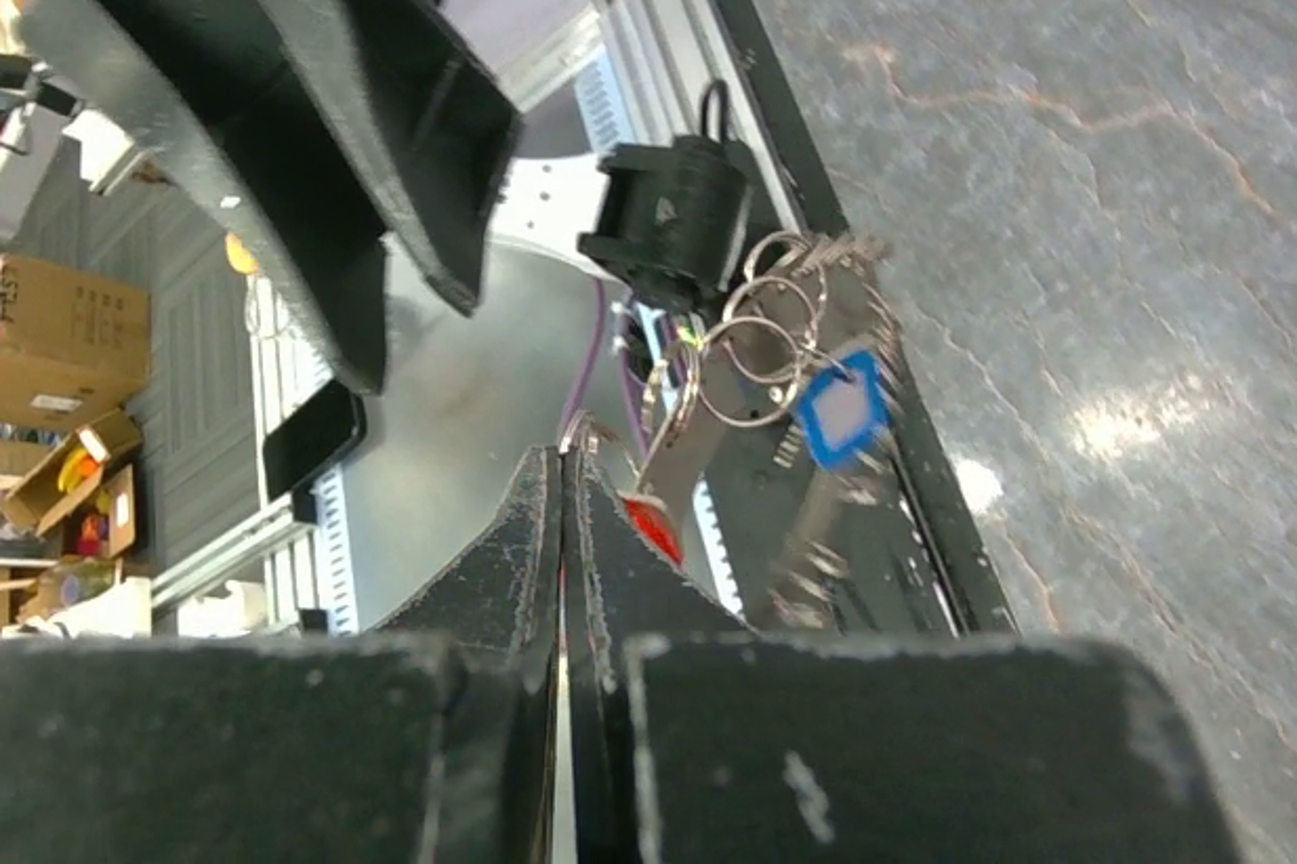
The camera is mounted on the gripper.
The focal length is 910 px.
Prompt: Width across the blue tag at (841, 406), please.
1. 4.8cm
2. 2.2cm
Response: 1

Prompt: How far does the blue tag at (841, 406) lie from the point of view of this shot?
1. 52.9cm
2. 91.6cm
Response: 1

